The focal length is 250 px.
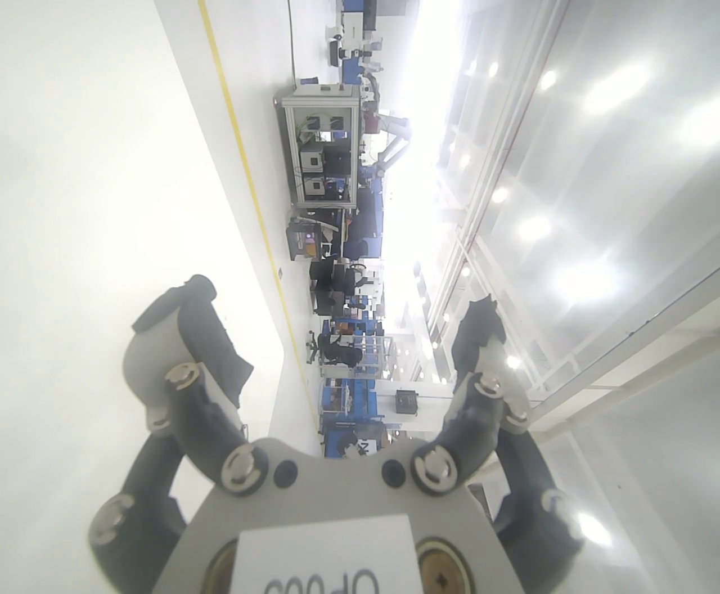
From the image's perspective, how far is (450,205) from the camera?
6.88m

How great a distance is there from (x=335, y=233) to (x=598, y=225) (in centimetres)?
411.5

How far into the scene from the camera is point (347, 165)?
2948 mm

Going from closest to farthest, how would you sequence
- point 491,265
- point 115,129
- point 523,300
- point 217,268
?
point 115,129 → point 217,268 → point 523,300 → point 491,265

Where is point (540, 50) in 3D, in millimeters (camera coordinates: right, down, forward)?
(3552, -4454, 4572)

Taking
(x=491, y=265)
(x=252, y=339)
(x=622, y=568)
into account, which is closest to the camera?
(x=252, y=339)

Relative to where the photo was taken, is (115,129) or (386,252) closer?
(115,129)

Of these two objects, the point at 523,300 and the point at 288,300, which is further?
the point at 523,300

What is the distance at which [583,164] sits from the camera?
4087mm

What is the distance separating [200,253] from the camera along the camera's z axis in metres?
0.44

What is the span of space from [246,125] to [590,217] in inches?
202.05

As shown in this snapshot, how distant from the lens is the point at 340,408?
5.92 metres

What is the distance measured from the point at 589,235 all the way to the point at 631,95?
6.183 ft

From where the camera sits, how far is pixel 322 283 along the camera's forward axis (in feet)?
15.43

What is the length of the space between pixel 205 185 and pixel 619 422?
237.80 inches

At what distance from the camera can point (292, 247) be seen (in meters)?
3.43

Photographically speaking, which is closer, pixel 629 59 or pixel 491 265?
pixel 629 59

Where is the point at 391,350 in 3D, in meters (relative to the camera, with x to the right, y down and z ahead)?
(1.348, 1.651, 7.490)

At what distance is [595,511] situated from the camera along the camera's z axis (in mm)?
3777

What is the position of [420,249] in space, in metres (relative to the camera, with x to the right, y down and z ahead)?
(2.220, -1.363, 7.479)

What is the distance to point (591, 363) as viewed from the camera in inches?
164.17

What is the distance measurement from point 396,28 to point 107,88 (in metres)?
6.97

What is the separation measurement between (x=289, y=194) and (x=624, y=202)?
15.472 feet
